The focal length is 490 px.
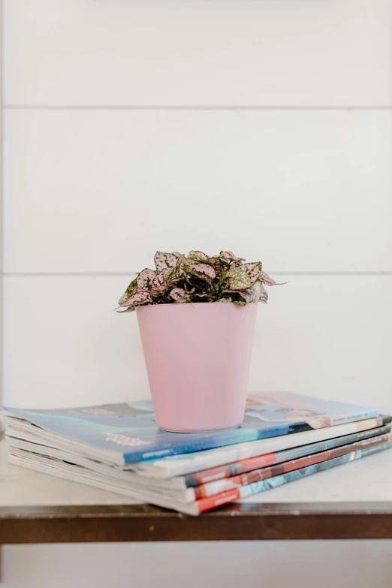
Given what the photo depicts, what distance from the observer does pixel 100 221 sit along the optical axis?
856mm

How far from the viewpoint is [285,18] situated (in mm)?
873

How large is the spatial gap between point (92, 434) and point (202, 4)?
756 millimetres

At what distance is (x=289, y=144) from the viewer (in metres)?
0.87

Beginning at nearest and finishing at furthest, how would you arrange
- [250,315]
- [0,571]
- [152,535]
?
[152,535] < [250,315] < [0,571]

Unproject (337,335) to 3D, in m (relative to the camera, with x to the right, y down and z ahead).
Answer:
(0.25, 0.07, 0.87)

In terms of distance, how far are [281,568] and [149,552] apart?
22 centimetres

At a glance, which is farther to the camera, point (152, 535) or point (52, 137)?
point (52, 137)

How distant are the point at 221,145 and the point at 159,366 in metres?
0.47

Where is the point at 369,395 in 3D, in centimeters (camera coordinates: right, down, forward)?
(31, 18, 87)

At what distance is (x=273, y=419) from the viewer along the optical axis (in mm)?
590

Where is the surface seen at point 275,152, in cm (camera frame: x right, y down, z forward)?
(14, -25, 87)

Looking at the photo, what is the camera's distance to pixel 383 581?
0.82 metres

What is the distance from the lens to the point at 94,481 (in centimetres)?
50

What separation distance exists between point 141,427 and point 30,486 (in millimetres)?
132

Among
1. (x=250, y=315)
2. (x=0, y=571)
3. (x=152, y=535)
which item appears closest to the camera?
(x=152, y=535)

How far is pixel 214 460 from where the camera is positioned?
454mm

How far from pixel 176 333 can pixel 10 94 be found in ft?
1.92

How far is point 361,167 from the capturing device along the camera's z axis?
878 millimetres

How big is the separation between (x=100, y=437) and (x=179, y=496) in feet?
0.39

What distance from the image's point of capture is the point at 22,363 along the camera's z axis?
847mm

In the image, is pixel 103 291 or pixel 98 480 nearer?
pixel 98 480
